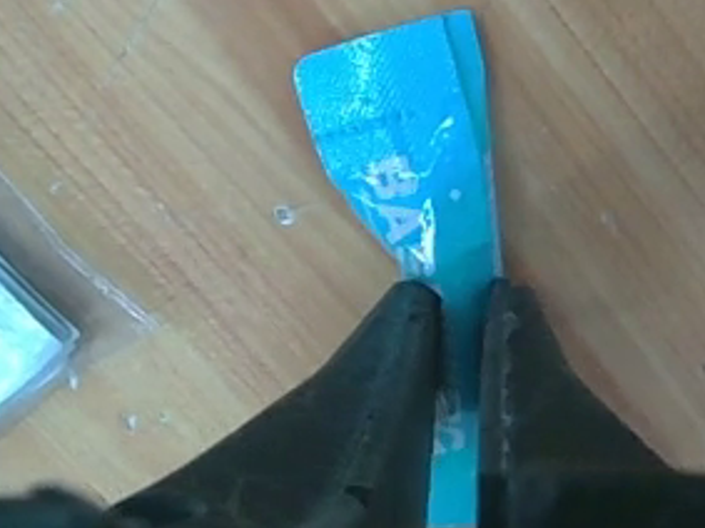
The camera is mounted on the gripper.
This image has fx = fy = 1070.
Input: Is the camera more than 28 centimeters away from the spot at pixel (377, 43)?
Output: Nope.
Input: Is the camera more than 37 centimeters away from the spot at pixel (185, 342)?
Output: Nope.
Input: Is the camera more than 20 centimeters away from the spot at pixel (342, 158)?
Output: Nope.
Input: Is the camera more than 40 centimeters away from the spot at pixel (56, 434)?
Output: Nope.
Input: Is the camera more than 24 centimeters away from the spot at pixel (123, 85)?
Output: Nope.
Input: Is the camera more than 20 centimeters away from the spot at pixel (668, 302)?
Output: Nope.
